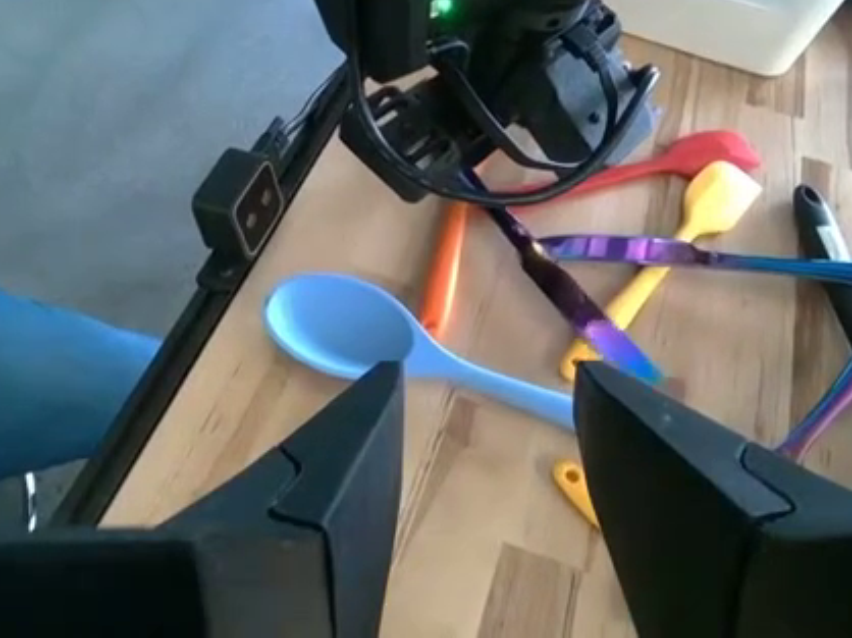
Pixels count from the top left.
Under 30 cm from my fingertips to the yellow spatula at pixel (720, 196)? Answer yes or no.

no

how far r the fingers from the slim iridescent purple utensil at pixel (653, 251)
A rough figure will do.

about 32 cm

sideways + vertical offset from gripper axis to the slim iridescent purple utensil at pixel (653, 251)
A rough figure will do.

12 cm to the right and 7 cm down

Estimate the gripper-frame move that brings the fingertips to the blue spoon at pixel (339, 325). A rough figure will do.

6 cm to the left, 10 cm down and 23 cm forward

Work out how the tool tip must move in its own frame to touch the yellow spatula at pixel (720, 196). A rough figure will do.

18 cm to the right, 5 cm down and 33 cm forward

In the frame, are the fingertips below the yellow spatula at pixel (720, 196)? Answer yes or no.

yes

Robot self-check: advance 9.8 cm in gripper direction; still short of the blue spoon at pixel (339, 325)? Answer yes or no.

yes

